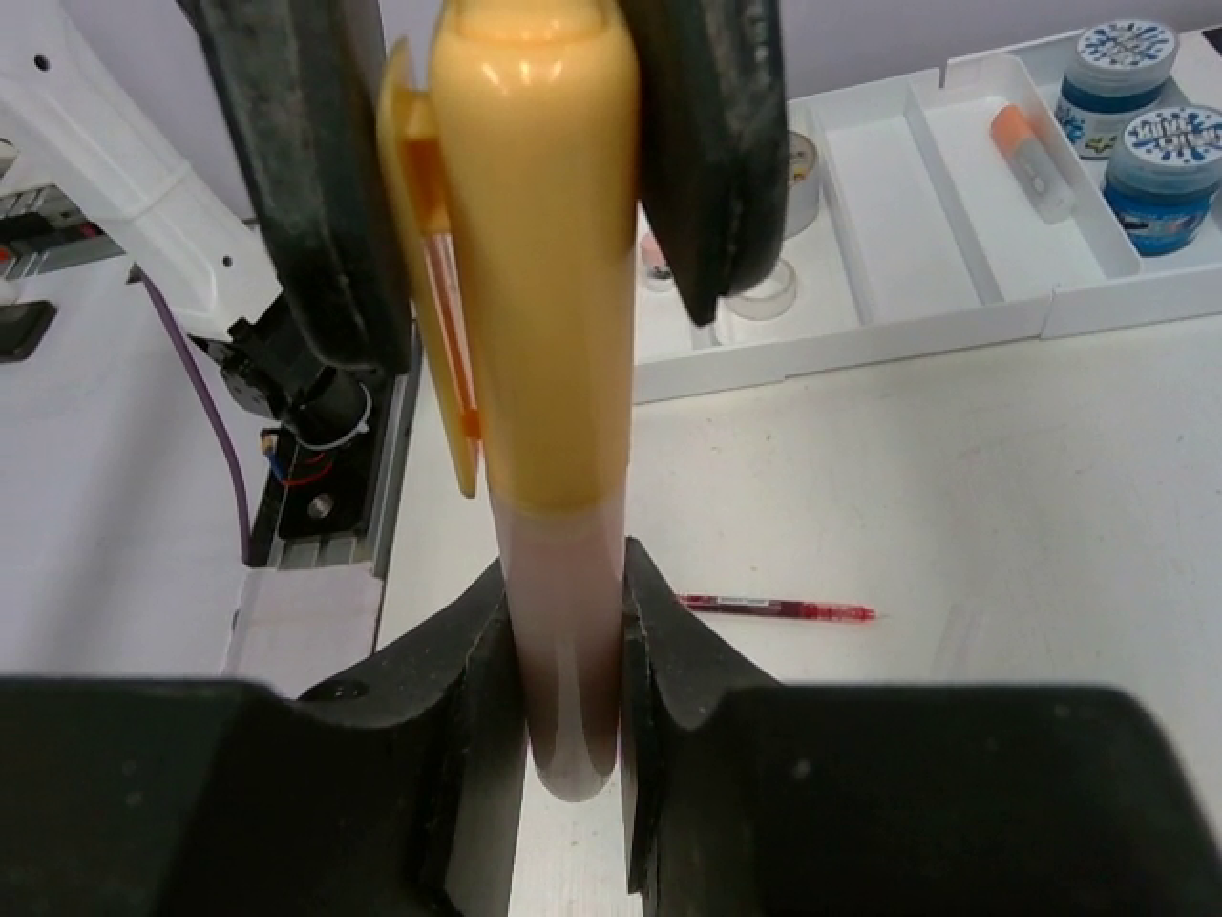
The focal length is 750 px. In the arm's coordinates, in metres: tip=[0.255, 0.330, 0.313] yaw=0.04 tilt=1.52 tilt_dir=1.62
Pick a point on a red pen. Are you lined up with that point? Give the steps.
Red pen: at (833, 612)
Spot straight below the gripper: (716, 831)
Error right in the image ≈ 0.074 m
Error up in the image ≈ 0.108 m
Image right, in the arm's axes = (cos(yaw), sin(yaw)) = (cos(0.04), sin(0.04)) = (0.999, 0.040)
Image up, in the arm's axes = (-sin(yaw), cos(yaw)) = (-0.040, 0.999)
Move = error right × image right + error up × image up = 0.074 × (0.999, 0.040) + 0.108 × (-0.040, 0.999) = (0.070, 0.111) m
Target = tip + move = (0.255, 0.330) + (0.070, 0.111) = (0.325, 0.441) m
Distance to move = √(0.070² + 0.111²) = 0.131 m
Lined up (within 0.02 m)? 0.131 ≥ 0.02, so no
